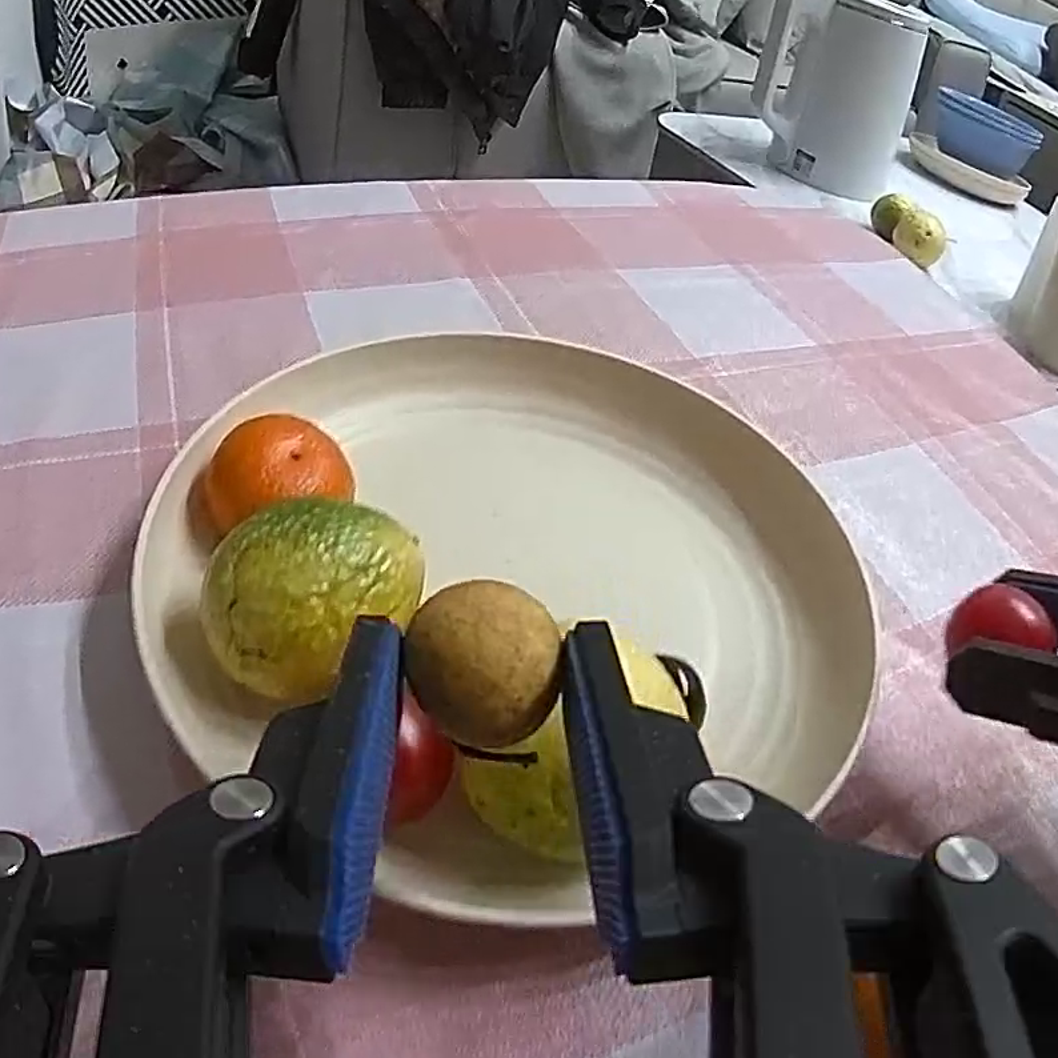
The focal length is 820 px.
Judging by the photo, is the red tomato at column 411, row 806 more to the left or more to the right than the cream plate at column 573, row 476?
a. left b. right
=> a
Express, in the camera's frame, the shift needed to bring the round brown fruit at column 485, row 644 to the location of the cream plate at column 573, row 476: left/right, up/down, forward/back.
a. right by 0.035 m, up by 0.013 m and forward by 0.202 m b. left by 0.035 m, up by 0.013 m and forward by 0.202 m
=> a
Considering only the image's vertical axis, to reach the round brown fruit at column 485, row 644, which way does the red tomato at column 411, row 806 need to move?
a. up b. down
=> a
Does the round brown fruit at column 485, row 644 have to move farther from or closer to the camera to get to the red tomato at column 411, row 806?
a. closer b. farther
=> b
